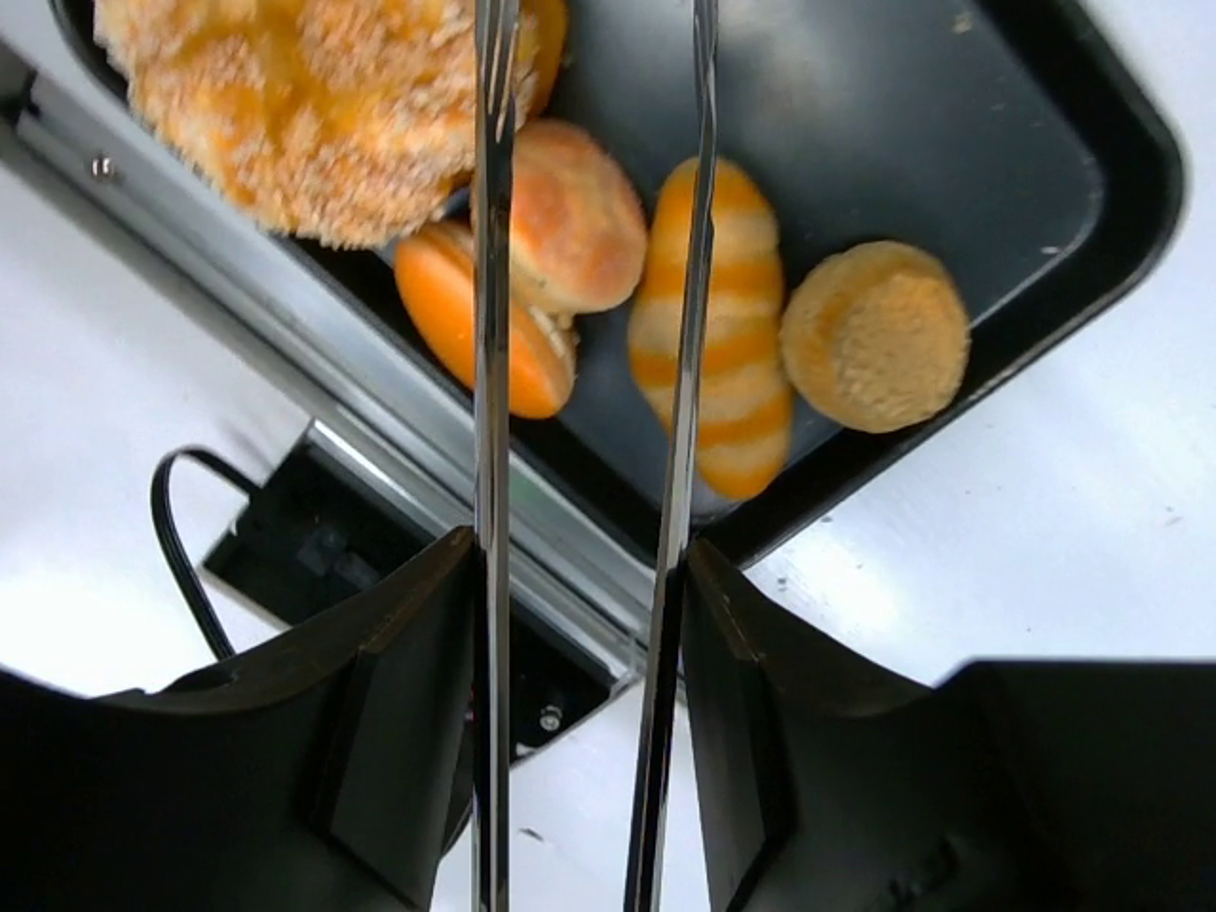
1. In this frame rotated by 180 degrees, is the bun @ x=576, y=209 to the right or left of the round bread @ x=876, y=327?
Right.
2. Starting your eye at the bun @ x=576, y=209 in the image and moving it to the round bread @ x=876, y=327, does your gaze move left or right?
Right.
